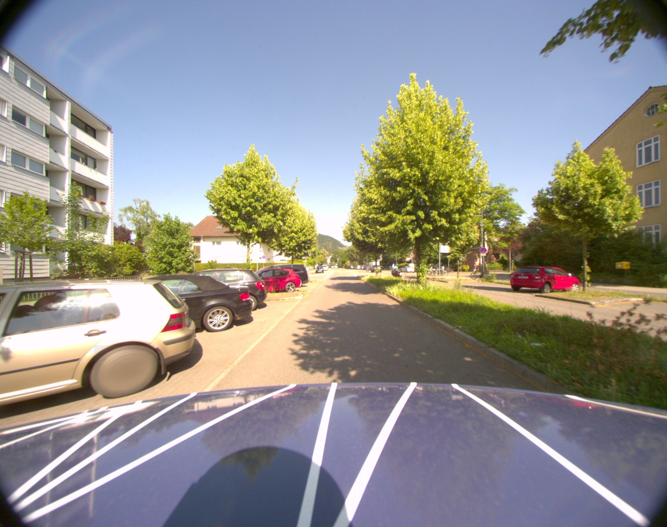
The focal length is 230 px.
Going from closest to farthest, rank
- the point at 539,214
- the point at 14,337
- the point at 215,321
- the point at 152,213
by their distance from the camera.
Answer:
the point at 14,337
the point at 215,321
the point at 539,214
the point at 152,213

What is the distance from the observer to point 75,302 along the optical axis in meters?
2.81

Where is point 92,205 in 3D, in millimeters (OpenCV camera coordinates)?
(-20435, -5096, 19727)

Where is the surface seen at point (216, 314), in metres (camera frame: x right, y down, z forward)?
(-2.79, 1.15, 5.54)

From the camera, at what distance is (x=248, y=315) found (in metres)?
6.06

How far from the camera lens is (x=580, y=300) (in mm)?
9510

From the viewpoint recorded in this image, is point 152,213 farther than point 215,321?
Yes

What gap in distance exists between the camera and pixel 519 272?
1340 cm

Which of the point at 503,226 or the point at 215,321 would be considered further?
the point at 503,226

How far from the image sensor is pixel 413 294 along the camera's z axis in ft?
31.8

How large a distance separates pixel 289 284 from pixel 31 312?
10.7 m

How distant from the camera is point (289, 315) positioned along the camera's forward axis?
8059mm

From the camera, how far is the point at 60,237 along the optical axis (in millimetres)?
17030

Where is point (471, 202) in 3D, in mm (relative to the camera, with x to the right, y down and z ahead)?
(5768, -2669, 9881)

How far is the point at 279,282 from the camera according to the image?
1325 centimetres

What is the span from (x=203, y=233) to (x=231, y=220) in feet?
123

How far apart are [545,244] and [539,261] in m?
3.37

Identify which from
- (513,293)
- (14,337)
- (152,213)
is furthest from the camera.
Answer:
(152,213)

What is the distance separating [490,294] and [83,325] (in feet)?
48.1

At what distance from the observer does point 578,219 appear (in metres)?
10.6

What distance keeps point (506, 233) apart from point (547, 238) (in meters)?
25.1

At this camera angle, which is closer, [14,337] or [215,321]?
[14,337]

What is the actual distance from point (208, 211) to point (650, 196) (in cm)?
3278
